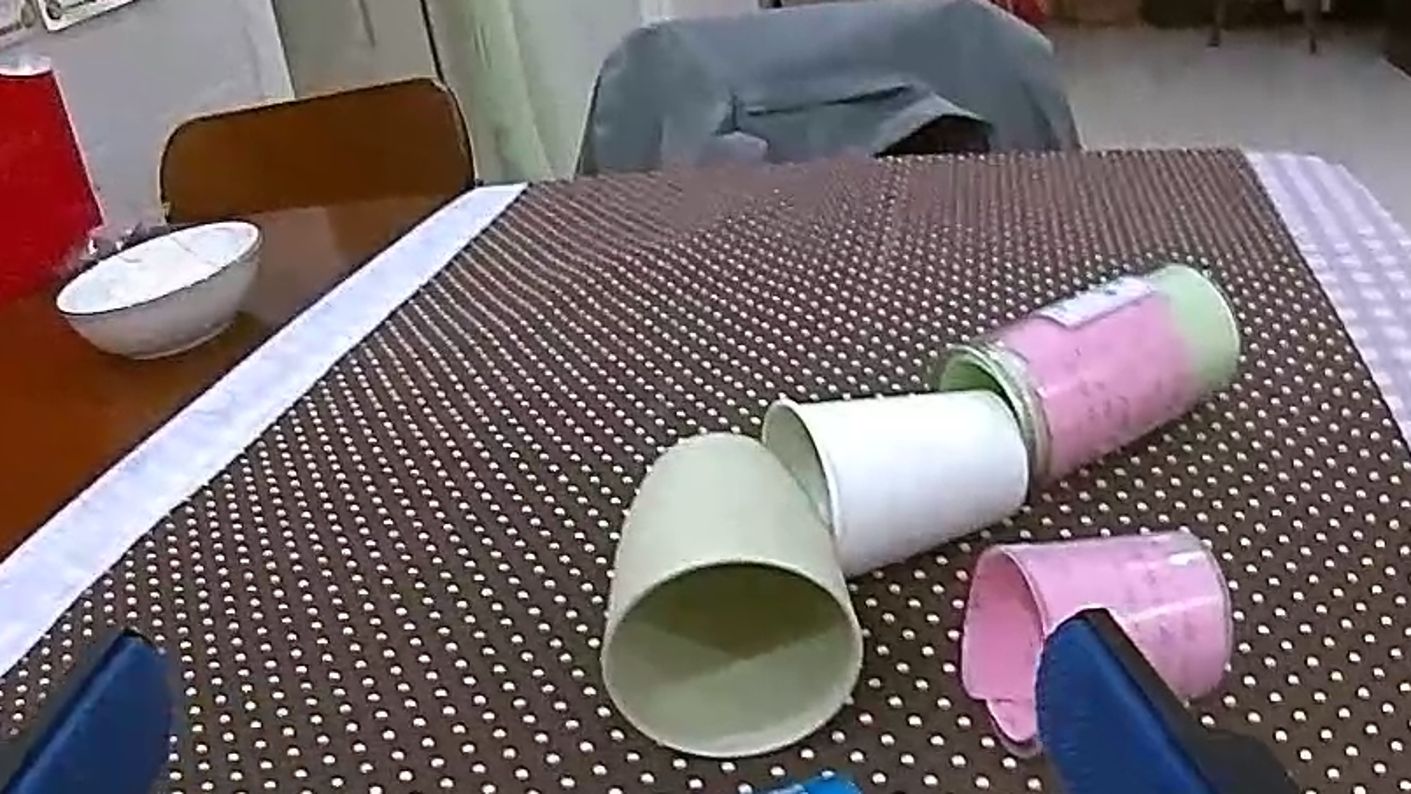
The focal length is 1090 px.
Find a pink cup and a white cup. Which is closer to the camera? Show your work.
Pink cup: at (1168, 598), depth ≈ 28.4 cm
White cup: at (905, 479), depth ≈ 38.0 cm
Depths: 28.4 < 38.0
Closer: pink cup
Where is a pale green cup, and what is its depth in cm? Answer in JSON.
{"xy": [730, 652], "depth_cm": 35.5}
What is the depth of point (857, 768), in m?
0.32
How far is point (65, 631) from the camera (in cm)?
46.4
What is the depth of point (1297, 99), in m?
3.05
